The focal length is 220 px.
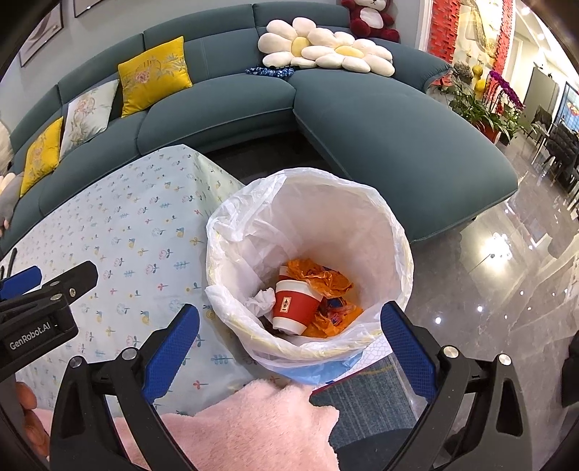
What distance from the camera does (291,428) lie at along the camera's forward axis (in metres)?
0.138

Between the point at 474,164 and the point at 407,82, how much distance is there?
31.72 inches

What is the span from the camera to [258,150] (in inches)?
44.88

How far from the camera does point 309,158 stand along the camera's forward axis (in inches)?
43.18

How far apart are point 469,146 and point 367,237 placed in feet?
1.958

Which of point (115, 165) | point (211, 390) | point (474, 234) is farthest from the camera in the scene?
point (474, 234)

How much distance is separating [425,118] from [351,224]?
57.2cm

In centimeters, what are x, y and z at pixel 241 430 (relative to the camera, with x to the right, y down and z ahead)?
(-3.8, 14.3, 12.5)

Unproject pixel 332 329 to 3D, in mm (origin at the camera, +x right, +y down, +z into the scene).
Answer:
(62, 128, 319)

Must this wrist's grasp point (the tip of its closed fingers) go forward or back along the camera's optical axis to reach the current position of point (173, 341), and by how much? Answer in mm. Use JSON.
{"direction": "back", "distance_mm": 48}

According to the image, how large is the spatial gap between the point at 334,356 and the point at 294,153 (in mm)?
1094

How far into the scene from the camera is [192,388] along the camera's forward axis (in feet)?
0.627

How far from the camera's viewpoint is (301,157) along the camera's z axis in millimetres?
1103

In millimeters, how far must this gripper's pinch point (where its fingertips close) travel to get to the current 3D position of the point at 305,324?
246

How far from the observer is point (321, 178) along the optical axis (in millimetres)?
312

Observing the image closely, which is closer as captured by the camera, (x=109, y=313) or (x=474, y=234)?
(x=109, y=313)

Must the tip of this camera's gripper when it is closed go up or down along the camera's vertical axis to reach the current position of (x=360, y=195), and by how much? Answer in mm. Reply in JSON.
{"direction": "up", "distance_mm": 106}

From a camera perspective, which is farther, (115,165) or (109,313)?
(115,165)

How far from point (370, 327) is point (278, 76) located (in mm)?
1108

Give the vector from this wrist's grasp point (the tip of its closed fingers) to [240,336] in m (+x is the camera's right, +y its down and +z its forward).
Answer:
(-0.052, 0.058, 0.082)

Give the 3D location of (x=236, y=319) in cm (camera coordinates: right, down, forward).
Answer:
(-5.4, 7.4, 21.0)

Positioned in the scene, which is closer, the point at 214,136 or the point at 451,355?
the point at 451,355

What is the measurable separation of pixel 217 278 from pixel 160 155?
40.1cm

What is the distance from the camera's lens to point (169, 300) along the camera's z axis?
25.0 centimetres

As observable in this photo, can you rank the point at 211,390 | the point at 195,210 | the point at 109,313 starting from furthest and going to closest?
the point at 195,210 → the point at 109,313 → the point at 211,390

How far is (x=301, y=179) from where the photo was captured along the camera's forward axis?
1.034 feet

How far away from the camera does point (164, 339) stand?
0.250 ft
